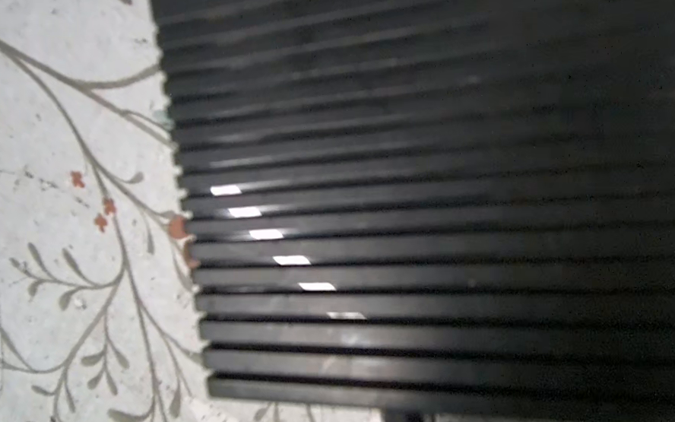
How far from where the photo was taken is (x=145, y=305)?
130mm

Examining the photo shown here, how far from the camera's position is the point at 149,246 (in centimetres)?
12.5

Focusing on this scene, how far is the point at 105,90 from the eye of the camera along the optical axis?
12.0cm

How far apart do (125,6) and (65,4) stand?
0.015m

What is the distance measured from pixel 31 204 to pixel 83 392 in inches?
1.89

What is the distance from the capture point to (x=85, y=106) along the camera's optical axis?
0.123 metres

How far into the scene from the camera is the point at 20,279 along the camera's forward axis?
146 mm

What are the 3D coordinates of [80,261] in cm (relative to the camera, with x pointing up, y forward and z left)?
(-1.1, 13.6, 6.1)

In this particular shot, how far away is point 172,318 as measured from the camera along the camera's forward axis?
12.8 centimetres

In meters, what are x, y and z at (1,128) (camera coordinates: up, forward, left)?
(0.018, 0.135, 0.078)

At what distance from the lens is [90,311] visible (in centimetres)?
13.8

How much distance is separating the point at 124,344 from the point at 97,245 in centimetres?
2.4

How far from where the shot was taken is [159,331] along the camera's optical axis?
130 mm

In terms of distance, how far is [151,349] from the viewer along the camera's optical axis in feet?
0.436

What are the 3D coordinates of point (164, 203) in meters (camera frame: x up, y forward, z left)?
(0.002, 0.120, 0.037)
